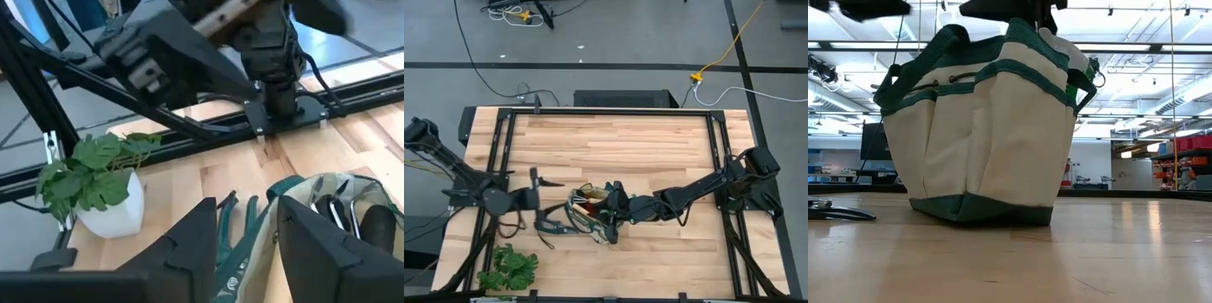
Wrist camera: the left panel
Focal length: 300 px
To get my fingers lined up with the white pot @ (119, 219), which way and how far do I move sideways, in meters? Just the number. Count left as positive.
0.14
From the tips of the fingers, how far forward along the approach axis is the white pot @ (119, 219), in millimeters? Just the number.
223
